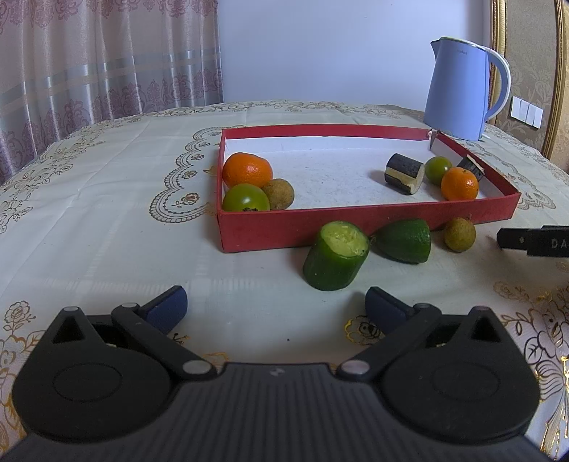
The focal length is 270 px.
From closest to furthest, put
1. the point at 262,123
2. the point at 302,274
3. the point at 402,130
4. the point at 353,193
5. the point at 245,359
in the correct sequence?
1. the point at 245,359
2. the point at 302,274
3. the point at 353,193
4. the point at 402,130
5. the point at 262,123

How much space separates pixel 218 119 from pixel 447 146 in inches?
15.65

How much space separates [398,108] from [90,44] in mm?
950

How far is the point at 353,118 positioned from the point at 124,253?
47.7 centimetres

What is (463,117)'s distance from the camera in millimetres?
459

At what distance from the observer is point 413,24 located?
2.534 feet

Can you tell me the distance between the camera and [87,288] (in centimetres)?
14.7

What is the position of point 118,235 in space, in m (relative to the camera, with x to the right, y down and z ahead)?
(-0.137, 0.005, 0.195)

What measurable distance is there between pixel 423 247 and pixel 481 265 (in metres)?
0.064

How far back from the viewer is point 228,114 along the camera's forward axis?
1.624 feet

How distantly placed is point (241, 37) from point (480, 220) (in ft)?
4.143

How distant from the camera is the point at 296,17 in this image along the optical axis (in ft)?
2.965

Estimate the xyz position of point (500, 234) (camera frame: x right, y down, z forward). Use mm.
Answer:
(193, 4, 185)

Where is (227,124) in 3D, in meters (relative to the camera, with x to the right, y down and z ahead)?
(-0.100, -0.188, 0.444)

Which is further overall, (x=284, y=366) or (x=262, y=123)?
(x=262, y=123)

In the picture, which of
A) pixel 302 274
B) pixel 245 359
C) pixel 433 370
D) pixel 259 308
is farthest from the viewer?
pixel 302 274

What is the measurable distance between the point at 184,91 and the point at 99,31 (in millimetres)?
532

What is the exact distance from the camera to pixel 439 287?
0.522ft

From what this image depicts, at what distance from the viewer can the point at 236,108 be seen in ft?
1.790

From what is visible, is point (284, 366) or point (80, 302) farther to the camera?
point (80, 302)

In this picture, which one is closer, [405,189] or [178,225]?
[178,225]

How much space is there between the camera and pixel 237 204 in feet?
0.598

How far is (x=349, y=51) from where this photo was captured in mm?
944
